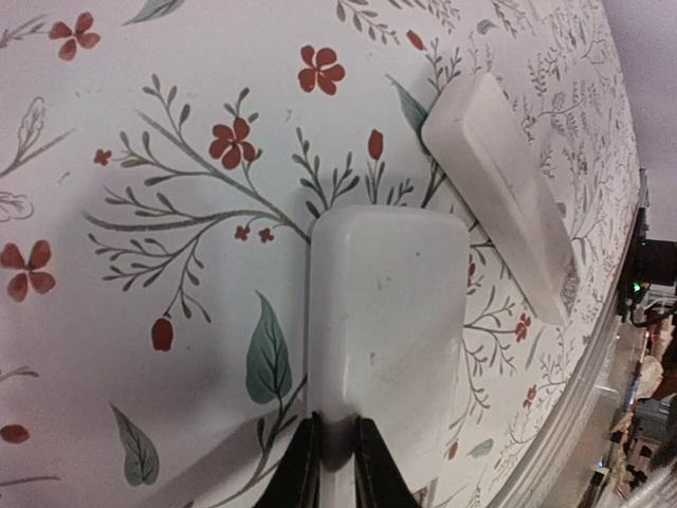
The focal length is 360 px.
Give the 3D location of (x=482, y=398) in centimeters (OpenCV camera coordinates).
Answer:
(7.5, 7.6, 16.4)

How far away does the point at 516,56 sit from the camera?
165mm

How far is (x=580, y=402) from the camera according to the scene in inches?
11.34

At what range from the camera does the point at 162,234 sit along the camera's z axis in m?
0.077

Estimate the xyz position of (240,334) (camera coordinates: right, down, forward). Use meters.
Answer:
(-0.025, 0.022, 0.090)

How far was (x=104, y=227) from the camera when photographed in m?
0.069

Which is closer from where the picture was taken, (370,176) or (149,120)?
(149,120)

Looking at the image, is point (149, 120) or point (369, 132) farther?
point (369, 132)

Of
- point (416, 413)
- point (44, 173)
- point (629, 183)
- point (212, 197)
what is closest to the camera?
point (44, 173)

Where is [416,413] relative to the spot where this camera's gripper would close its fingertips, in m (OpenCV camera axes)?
(0.025, 0.001, 0.012)

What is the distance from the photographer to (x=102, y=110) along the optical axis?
6.6 cm

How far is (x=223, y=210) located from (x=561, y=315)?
177 millimetres

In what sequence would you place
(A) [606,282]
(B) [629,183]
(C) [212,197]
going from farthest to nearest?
1. (B) [629,183]
2. (A) [606,282]
3. (C) [212,197]

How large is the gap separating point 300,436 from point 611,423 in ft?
2.463

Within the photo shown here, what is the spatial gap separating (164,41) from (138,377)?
0.082 metres

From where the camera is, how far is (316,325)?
0.300 feet

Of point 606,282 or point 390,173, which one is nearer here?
point 390,173

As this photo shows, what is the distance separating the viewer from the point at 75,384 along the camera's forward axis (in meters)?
0.066

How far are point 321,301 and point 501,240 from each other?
9.2cm

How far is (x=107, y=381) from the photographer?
71 millimetres

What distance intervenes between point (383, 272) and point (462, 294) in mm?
36

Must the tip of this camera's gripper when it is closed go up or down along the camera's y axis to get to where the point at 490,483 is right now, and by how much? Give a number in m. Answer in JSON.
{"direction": "down", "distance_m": 0.102}

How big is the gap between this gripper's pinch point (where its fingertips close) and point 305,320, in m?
0.034

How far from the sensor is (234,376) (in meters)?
0.090

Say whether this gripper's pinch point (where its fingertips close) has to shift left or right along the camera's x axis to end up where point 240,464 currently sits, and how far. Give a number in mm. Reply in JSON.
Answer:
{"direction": "left", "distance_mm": 28}

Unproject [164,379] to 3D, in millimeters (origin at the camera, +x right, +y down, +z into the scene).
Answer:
(-42, 32, 79)

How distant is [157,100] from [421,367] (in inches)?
4.07
